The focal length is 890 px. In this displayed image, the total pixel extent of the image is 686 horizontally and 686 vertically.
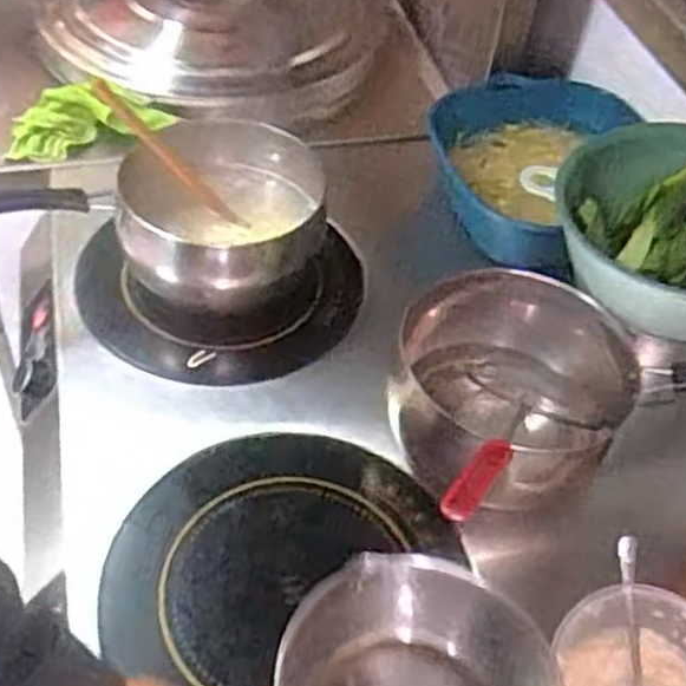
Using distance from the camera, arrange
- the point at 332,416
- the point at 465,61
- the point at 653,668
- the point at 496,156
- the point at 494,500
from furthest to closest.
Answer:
the point at 465,61, the point at 496,156, the point at 332,416, the point at 494,500, the point at 653,668

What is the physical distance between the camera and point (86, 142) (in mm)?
980

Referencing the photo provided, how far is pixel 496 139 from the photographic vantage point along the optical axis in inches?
39.60

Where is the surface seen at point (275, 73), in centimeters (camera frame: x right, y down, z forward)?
(-8.3, -33.2, 109.0)

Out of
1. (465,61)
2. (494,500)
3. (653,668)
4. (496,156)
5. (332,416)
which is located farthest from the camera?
(465,61)

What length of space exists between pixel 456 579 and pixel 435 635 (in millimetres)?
60

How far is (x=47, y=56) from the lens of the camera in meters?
1.075

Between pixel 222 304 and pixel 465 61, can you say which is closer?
pixel 222 304

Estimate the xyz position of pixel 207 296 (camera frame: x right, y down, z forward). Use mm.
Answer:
(-126, -43, 820)

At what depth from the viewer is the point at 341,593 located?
61.8 centimetres

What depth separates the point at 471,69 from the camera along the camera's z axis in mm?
1182

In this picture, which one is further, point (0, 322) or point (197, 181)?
point (0, 322)

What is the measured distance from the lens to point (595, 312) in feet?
2.458

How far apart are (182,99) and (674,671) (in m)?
0.768

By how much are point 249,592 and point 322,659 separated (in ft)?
0.286

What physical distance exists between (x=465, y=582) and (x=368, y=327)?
0.334m

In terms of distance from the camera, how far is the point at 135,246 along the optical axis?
808 millimetres

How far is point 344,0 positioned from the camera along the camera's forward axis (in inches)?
46.86

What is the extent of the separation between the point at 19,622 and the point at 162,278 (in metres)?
0.406

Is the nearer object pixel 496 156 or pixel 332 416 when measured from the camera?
pixel 332 416

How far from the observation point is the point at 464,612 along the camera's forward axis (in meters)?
0.620

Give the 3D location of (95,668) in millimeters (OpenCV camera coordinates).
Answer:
(-130, 171, 468)

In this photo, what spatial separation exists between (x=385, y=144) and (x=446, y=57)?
22.4 cm
